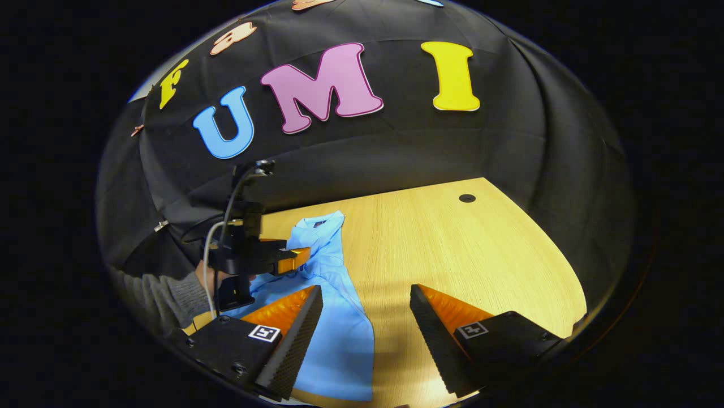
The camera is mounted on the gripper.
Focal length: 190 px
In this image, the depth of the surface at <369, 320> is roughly 227 mm.
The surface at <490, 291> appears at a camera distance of 203 mm.
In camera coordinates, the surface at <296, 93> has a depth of 401 mm.
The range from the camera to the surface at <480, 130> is 450 mm.
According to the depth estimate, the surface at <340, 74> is 367 mm from the camera.
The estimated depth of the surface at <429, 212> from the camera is 444 mm.
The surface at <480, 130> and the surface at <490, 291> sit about 537 mm from each other.
